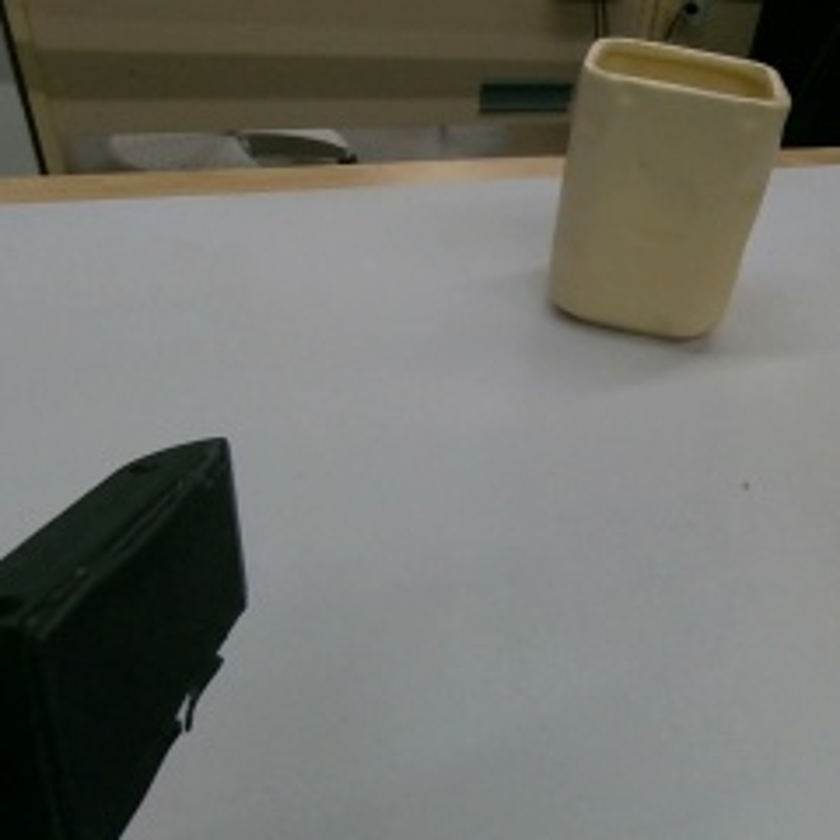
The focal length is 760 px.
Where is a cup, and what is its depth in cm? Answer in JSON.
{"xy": [680, 110], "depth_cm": 28.7}
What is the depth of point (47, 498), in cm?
23.2
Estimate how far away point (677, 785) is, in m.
0.183
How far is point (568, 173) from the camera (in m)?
0.318
